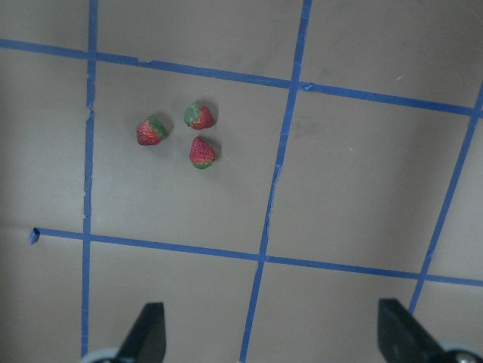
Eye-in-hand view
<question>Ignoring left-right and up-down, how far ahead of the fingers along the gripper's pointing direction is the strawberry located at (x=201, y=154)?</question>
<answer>about 27.0 centimetres</answer>
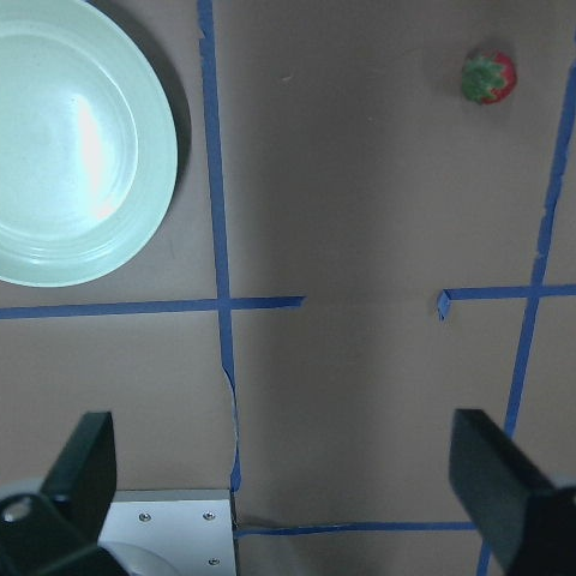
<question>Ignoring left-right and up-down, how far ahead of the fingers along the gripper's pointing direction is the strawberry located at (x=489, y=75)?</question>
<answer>about 21.2 centimetres</answer>
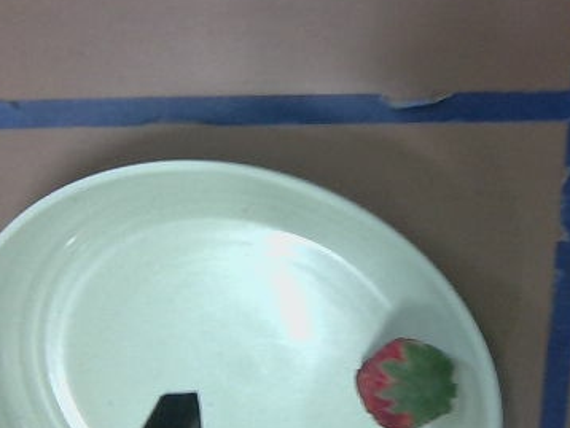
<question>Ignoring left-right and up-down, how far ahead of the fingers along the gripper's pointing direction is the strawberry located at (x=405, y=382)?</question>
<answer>about 8.9 centimetres</answer>
